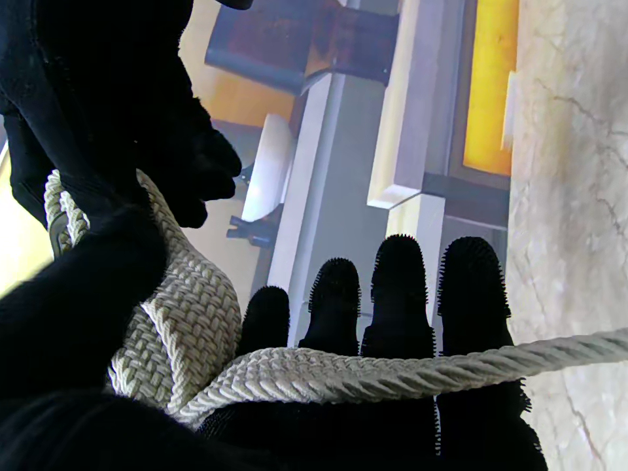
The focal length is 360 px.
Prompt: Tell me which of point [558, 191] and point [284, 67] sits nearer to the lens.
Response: It looks like point [558, 191] is nearer.

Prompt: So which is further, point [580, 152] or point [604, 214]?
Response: That would be point [580, 152].

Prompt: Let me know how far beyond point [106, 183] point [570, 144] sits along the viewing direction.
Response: Approximately 0.225 metres.

